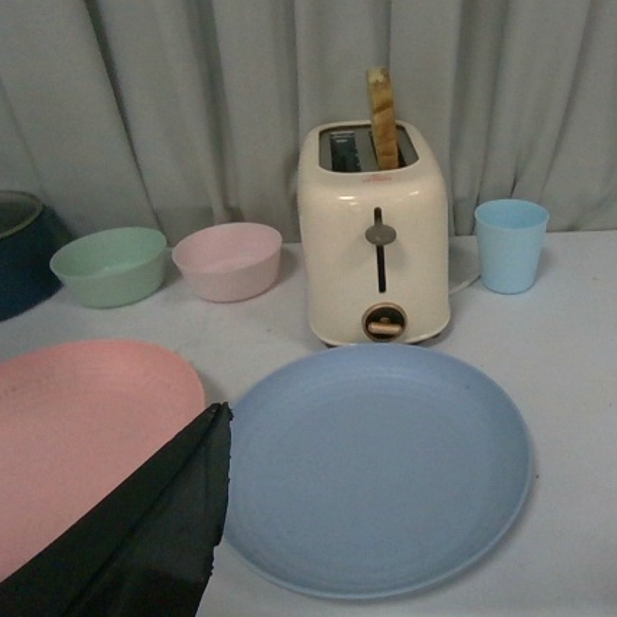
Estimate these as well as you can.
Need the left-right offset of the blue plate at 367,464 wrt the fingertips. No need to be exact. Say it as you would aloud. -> left by three centimetres
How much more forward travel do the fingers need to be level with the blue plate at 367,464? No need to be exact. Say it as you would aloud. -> twenty-two centimetres
